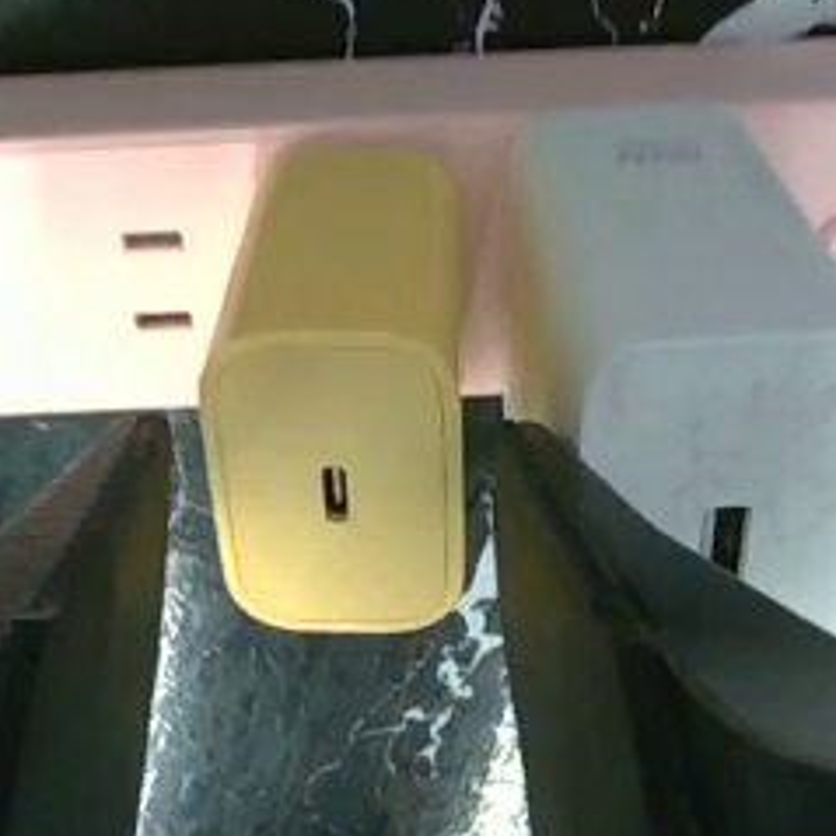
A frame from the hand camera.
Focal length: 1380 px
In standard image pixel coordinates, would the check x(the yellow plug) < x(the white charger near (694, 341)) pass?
Yes
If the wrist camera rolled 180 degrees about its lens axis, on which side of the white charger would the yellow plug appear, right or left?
Right
